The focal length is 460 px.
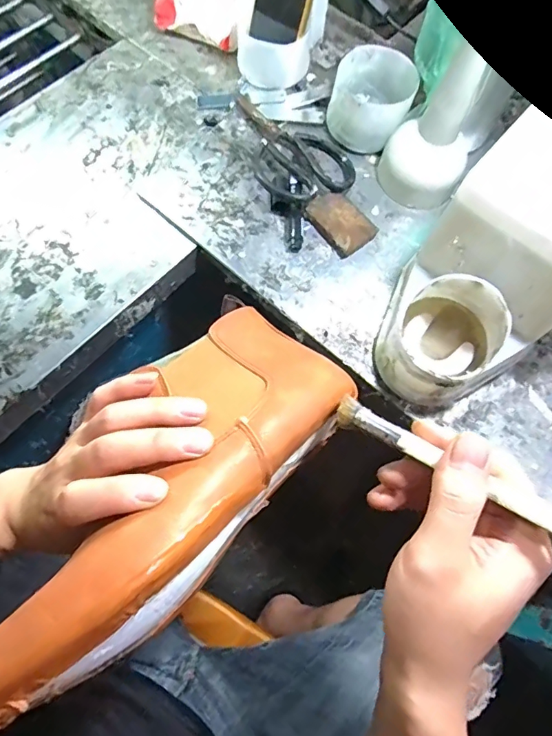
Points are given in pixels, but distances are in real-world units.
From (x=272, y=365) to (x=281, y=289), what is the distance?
0.188m

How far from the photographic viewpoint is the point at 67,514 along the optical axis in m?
0.236

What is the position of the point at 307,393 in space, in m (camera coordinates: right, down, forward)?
(0.020, 0.016, 0.291)

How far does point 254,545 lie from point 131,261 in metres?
0.737

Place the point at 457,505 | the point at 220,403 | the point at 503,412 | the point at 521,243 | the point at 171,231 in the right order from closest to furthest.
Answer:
the point at 457,505
the point at 220,403
the point at 521,243
the point at 503,412
the point at 171,231

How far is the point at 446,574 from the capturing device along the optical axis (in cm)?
21.9

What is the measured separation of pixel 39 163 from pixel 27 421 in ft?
0.965

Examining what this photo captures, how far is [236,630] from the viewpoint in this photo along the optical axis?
61.1cm

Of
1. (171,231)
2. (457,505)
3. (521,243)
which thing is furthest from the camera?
(171,231)

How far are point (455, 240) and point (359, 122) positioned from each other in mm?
204

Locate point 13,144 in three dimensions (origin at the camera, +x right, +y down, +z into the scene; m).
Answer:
(-0.304, -0.259, 0.535)

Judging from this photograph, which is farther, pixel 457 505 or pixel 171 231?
pixel 171 231

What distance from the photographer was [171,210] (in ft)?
1.638

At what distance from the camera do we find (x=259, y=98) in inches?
22.34

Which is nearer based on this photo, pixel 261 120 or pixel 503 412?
pixel 503 412

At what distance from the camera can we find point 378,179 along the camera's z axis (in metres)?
0.532

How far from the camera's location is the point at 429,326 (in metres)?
0.438

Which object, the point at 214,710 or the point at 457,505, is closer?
the point at 457,505

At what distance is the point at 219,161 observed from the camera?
1.736 feet

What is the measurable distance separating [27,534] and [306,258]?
0.353 m

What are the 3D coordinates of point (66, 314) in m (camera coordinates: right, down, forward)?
(-0.211, -0.054, 0.464)

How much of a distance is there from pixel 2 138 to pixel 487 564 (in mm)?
633

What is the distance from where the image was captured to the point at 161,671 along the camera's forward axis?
0.467 metres
